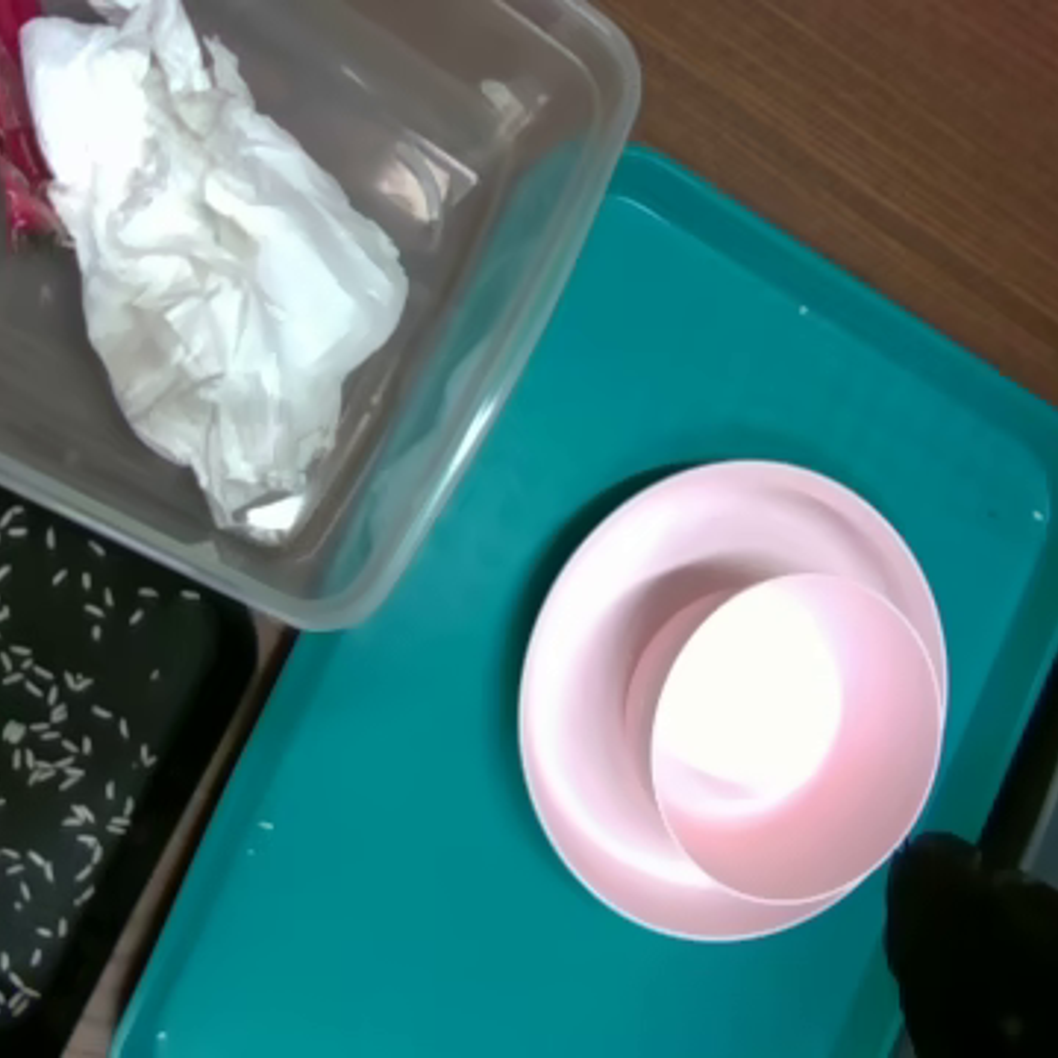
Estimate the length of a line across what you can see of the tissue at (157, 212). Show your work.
Physical size ≈ 14.0 cm
Edges: (24, 58), (336, 421)
Apparent size = √((336 - 24)² + (421 - 58)²) = 479 px
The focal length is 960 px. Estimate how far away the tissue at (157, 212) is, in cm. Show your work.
Distance from the camera = focal length · physical size / apparent size = 960 · 14.0 / 479 = 28.1 cm
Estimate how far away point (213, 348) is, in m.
0.295
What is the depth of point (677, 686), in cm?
37.9
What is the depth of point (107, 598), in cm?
33.0
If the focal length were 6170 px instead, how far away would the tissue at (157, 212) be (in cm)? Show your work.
Distance from the camera = focal length · physical size / apparent size = 6170 · 14.0 / 479 = 180.3 cm
